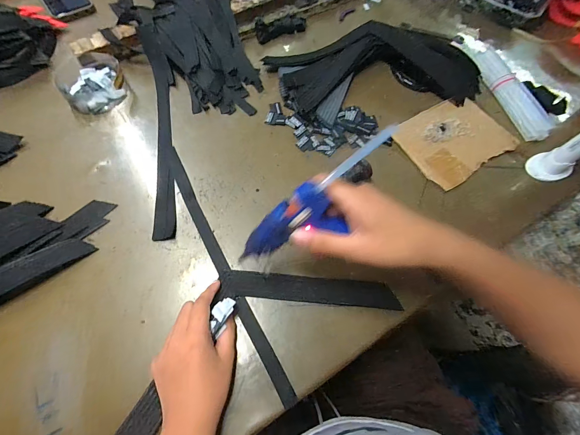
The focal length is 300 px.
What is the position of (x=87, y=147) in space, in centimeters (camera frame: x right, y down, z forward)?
(-30.8, -10.7, 42.8)

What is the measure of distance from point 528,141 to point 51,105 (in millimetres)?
780

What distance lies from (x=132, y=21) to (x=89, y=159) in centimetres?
26.1

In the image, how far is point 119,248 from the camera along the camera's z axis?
374 millimetres

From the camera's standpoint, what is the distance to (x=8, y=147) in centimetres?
40.2

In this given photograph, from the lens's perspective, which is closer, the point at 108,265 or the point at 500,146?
the point at 108,265

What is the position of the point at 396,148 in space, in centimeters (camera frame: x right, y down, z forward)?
(16.5, -10.9, 48.0)

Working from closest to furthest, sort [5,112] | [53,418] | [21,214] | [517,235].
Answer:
[53,418], [21,214], [5,112], [517,235]

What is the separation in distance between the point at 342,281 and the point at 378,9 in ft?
1.937

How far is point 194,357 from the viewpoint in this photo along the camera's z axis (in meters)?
0.288

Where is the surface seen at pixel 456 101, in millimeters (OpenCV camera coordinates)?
(277, -195, 518)

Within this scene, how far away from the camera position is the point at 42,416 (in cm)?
30.2

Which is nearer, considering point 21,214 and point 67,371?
point 67,371

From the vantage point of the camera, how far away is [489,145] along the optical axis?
49.5 cm

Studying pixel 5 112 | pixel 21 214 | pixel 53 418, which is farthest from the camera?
pixel 5 112

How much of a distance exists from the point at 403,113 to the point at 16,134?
61.2 centimetres

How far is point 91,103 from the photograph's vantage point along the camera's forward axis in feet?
1.452

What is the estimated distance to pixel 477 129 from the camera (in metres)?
0.506

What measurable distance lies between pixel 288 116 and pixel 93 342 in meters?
0.404

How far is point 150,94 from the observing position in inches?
19.00

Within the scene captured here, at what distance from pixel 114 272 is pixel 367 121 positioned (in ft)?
1.414

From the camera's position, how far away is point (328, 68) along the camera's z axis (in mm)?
494

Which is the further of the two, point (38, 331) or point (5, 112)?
point (5, 112)
